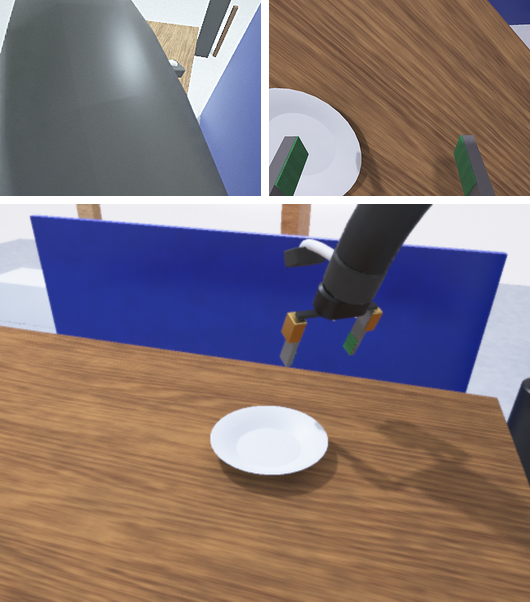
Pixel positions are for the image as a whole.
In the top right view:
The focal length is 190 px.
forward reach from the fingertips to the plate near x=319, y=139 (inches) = 2.5
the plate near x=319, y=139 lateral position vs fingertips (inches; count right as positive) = -3.2
